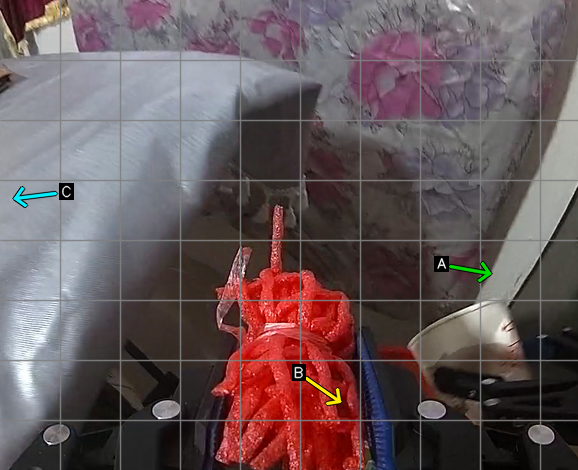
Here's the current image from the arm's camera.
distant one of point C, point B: Point C.
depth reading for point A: 51.5 cm.
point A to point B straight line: 52.3 cm.
